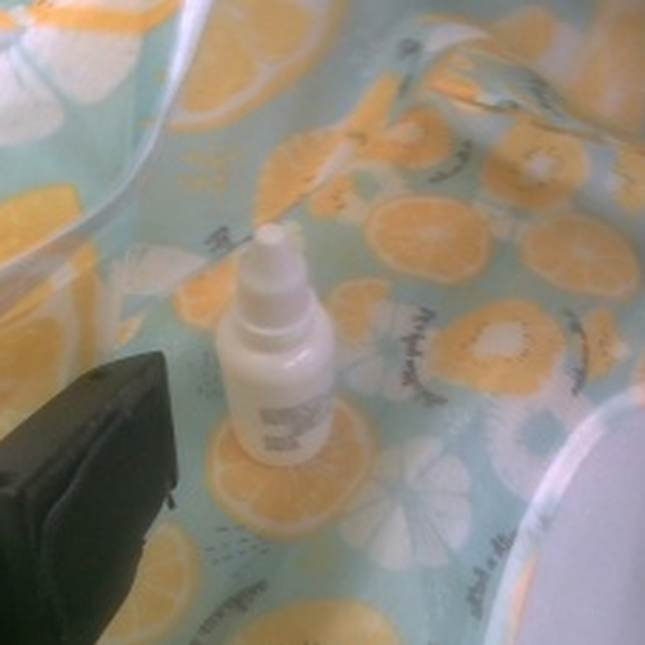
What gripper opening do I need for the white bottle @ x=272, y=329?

Looks like 1.1 inches.

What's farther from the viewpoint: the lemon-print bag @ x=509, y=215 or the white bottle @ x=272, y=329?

the lemon-print bag

